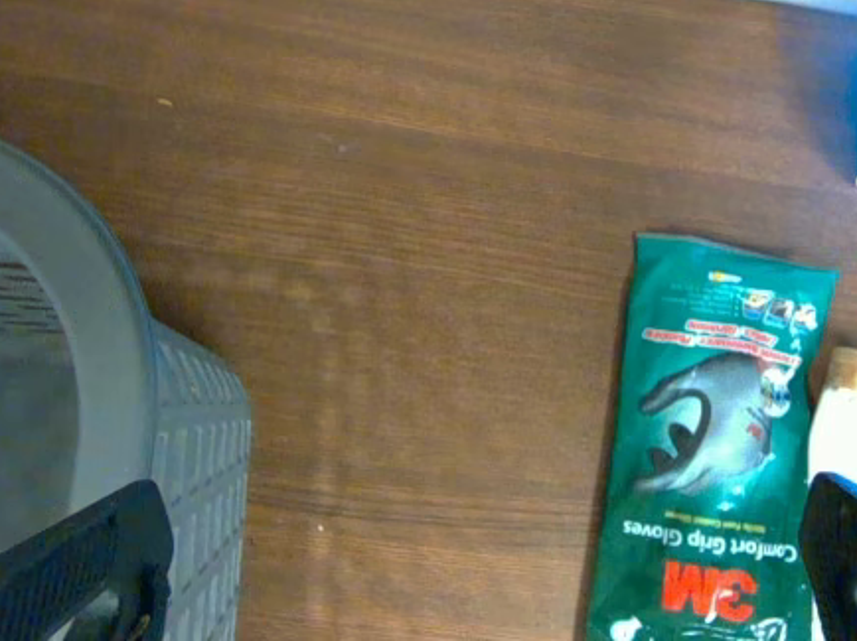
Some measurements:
I need to point straight at the packet at (x=700, y=578). How much left/right, how much up/down?
A: right by 13.3 centimeters, up by 27.1 centimeters B: left by 13.3 centimeters, up by 27.1 centimeters C: left by 13.3 centimeters, down by 27.1 centimeters D: right by 13.3 centimeters, down by 27.1 centimeters
D
How big is the gap between the gripper tips and the basket at (x=38, y=397)?
A: 41.4 centimeters B: 19.7 centimeters
A
How far does the TCP still need to travel forward to reach the level of the packet at (x=700, y=578)?
A: 7.8 centimeters B: 12.8 centimeters C: 21.1 centimeters
C
